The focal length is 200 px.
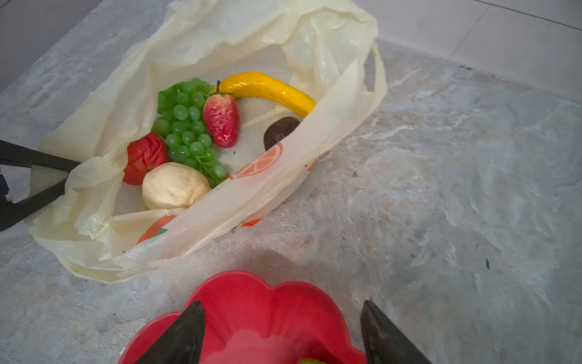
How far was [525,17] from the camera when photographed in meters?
0.304

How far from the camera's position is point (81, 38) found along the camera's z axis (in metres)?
0.407

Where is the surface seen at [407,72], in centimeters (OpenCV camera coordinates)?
(23.1, -21.0, 37.2)

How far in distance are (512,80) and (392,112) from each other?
23.4 centimetres

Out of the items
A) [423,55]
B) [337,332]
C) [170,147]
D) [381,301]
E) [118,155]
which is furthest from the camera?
[423,55]

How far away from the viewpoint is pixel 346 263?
0.862 feet

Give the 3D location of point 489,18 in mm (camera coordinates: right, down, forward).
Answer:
(322, -257, 317)

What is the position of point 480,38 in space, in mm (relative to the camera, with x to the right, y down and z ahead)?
(329, -243, 337)

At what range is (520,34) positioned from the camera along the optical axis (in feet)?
1.046

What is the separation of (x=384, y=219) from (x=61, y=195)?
14.09 inches

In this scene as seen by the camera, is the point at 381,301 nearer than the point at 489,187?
Yes

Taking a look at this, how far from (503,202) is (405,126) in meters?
0.166

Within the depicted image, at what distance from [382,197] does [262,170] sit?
0.199m

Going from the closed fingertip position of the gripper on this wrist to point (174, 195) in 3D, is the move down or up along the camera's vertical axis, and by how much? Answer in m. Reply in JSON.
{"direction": "up", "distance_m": 0.051}

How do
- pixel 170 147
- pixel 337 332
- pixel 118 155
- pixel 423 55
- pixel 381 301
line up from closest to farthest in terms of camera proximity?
pixel 337 332
pixel 118 155
pixel 381 301
pixel 170 147
pixel 423 55

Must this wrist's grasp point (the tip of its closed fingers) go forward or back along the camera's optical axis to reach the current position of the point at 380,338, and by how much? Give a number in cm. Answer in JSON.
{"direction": "back", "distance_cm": 2.2}

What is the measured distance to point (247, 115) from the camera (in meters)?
0.339

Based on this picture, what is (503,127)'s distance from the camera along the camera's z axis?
1.091 feet

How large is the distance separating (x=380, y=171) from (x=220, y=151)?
24.5 centimetres

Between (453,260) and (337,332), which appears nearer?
(337,332)

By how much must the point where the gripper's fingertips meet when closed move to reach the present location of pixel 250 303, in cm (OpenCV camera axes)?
(-3.1, 5.8, 12.5)

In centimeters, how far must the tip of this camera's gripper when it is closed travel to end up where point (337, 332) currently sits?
13.5

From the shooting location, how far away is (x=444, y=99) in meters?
0.352

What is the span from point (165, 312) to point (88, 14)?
0.587m

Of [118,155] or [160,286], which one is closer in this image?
[118,155]

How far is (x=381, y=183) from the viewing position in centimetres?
29.9

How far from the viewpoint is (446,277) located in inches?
10.14
